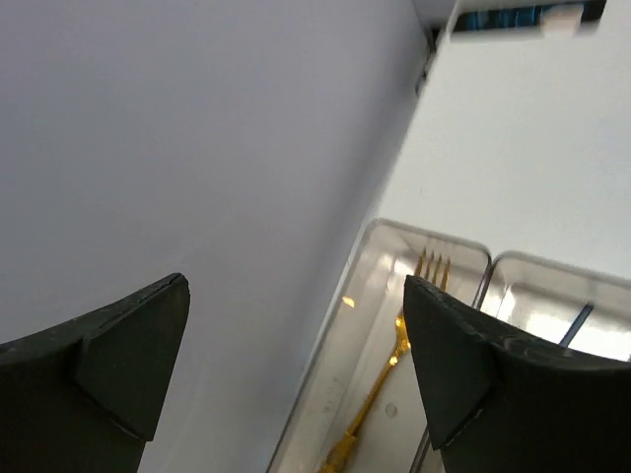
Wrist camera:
* **the point at (x=599, y=230) distance from lens:** 23.9 centimetres.
* **camera-to-point at (x=350, y=431) distance:** 27.2 centimetres.
* **distance the point at (x=64, y=327) to the point at (x=43, y=222):** 9.7 centimetres.
